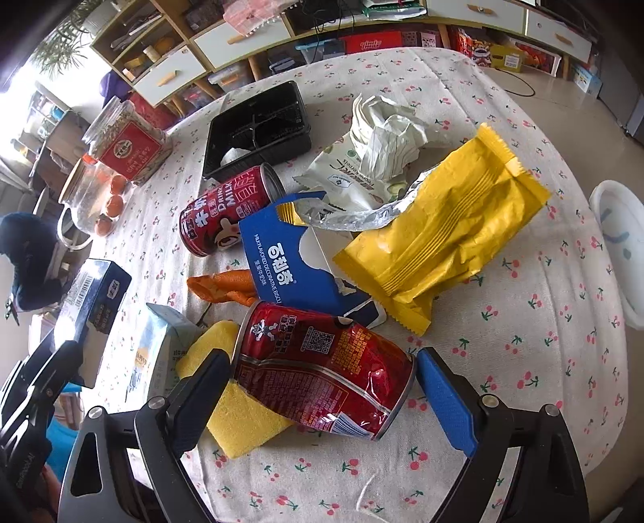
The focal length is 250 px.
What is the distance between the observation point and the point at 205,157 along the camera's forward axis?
21.5cm

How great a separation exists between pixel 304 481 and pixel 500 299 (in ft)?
0.626

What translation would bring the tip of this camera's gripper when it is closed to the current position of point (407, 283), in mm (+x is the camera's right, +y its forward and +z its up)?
(47, 8, 36)

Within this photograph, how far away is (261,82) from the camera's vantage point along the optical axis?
286mm

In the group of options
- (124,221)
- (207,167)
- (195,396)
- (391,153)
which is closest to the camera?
(195,396)

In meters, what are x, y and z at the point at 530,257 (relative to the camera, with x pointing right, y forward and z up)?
(0.154, 0.136, 0.019)

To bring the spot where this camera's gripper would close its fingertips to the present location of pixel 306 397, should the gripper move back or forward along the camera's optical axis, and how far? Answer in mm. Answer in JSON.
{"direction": "back", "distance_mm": 24}

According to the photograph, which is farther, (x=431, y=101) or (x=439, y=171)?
(x=431, y=101)

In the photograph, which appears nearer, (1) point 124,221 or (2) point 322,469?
(2) point 322,469

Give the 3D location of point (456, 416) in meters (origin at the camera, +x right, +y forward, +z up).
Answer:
(0.047, 0.069, -0.047)

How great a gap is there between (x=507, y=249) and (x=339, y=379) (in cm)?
14.9

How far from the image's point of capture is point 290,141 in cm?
19.1

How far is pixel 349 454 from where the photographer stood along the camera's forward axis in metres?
0.140

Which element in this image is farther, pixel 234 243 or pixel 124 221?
pixel 124 221

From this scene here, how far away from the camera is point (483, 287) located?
144 mm

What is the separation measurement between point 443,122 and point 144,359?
0.343m

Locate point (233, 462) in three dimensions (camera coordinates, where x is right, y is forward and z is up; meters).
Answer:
(-0.075, 0.157, -0.149)

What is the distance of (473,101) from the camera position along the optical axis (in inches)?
7.11

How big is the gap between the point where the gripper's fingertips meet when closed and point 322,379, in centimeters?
2.5

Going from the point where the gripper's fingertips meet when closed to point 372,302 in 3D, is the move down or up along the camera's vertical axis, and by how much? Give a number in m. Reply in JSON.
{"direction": "up", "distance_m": 0.025}

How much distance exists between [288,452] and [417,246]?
164mm

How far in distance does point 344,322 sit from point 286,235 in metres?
0.075

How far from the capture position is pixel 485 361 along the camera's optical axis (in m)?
0.131

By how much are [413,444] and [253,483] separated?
0.431 ft

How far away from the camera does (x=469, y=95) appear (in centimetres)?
18.4

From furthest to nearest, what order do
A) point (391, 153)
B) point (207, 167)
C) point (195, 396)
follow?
point (207, 167) > point (391, 153) > point (195, 396)

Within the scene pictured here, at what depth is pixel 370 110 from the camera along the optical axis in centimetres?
14.3
